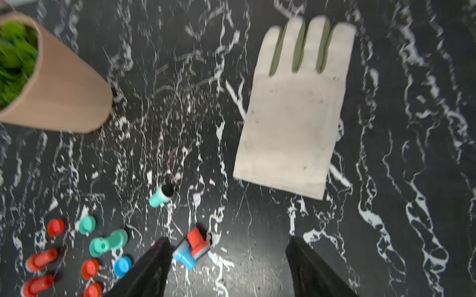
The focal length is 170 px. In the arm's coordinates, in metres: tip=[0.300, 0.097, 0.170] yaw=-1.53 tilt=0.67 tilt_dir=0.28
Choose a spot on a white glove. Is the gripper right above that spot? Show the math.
White glove: at (290, 128)
Going straight down, the gripper lands at: (250, 208)
Offset right in the image ≈ 0.058 m
Offset up in the image ≈ 0.108 m
Image right, in the arm's axes = (cos(yaw), sin(yaw)) = (cos(-1.53), sin(-1.53)) = (0.041, -0.999)
Image up, in the arm's axes = (-sin(yaw), cos(yaw)) = (0.999, 0.041)
Move = offset right × image right + offset up × image up = 0.058 × (0.041, -0.999) + 0.108 × (0.999, 0.041) = (0.110, -0.054) m
Target = tip + move = (0.300, 0.097) + (0.110, -0.054) = (0.410, 0.043) m
Length of the move = √(0.110² + (-0.054)²) = 0.123 m
Lined up (within 0.02 m)? 0.123 ≥ 0.02, so no
